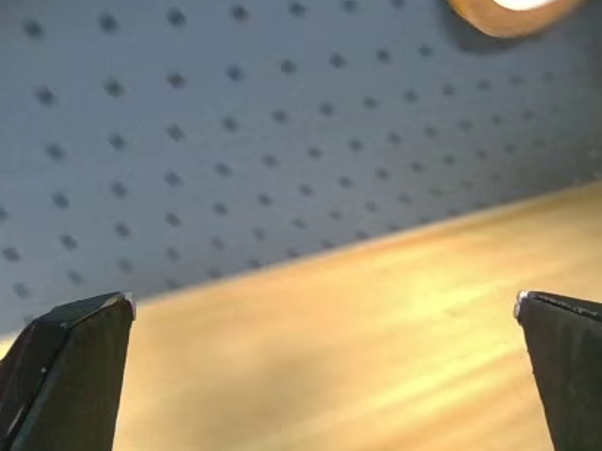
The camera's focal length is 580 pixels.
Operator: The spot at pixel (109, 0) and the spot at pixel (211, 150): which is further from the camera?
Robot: spot at pixel (211, 150)
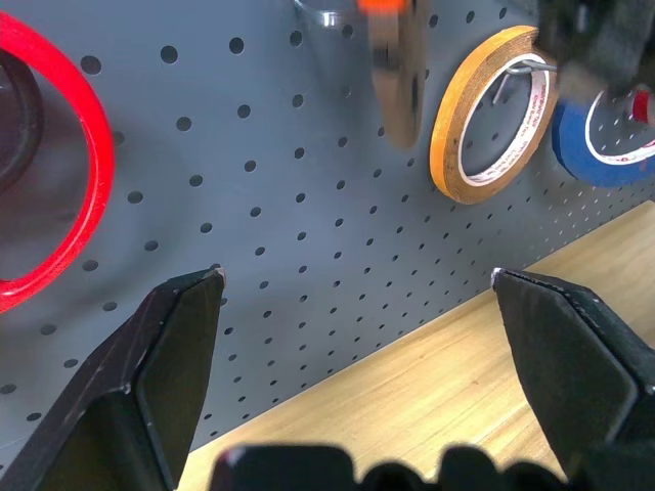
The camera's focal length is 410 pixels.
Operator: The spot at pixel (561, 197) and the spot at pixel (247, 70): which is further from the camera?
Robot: spot at pixel (561, 197)
